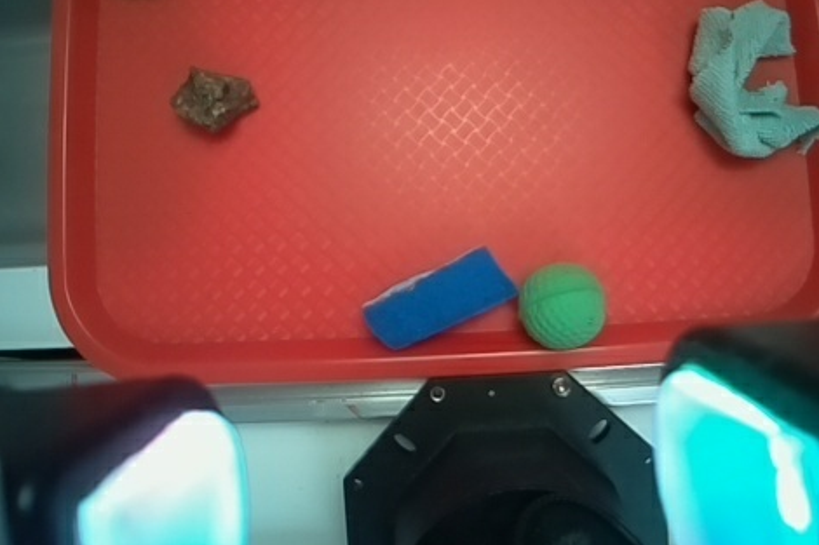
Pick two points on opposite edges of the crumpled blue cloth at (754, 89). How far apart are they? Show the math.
Physical size ≈ 7.7 cm
Opposite edges: (734, 10), (771, 155)
Size in pixels = √((771 - 734)² + (155 - 10)²) = 150 px
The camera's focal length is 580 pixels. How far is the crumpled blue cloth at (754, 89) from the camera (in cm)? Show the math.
Depth = focal length · physical size / size in pixels = 580 · 7.7 / 150 = 29.8 cm
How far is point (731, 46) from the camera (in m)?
0.282
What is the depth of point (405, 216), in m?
0.291
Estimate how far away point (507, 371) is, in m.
0.267
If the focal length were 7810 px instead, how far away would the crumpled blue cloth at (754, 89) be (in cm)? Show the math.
Depth = focal length · physical size / size in pixels = 7810 · 7.7 / 150 = 400.9 cm
